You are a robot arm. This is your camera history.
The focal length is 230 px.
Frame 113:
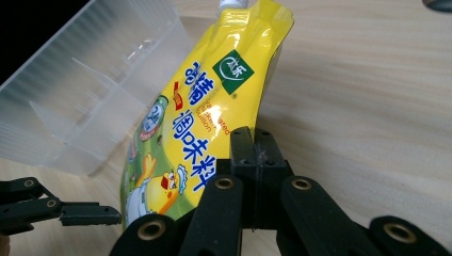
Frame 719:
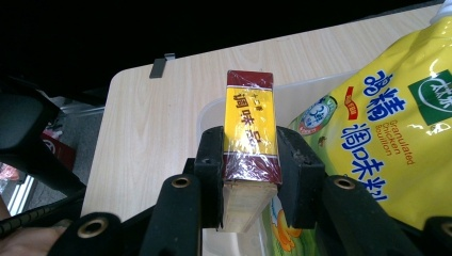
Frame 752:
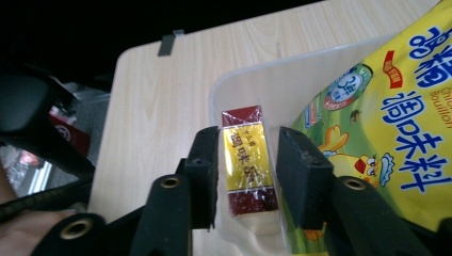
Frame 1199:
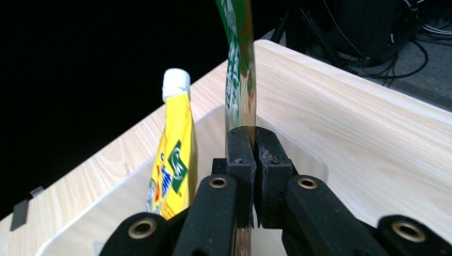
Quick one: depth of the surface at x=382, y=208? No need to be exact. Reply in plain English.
Approximately 230 millimetres.
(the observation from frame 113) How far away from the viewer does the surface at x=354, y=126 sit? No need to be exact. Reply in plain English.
It's roughly 169 millimetres from the lens.
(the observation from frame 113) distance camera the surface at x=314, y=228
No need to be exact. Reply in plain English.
Roughly 52 millimetres.
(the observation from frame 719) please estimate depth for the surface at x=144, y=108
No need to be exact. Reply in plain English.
The surface at x=144, y=108 sits about 355 millimetres away.
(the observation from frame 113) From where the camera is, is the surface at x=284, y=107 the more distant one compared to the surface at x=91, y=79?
nope
